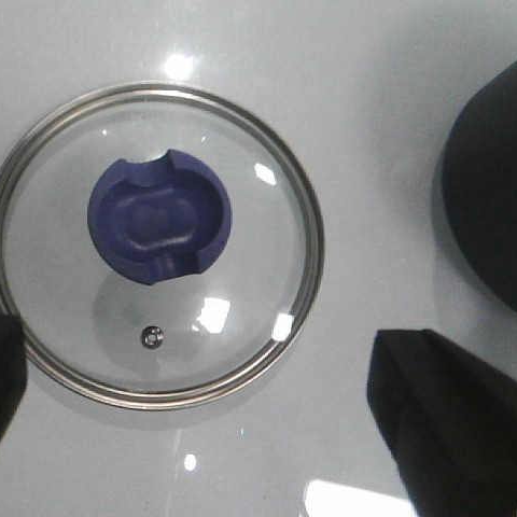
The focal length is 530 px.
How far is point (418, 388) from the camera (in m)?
0.09
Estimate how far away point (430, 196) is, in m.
0.30
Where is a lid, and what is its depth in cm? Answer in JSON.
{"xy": [150, 210], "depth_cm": 23.3}
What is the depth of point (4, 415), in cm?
9.3
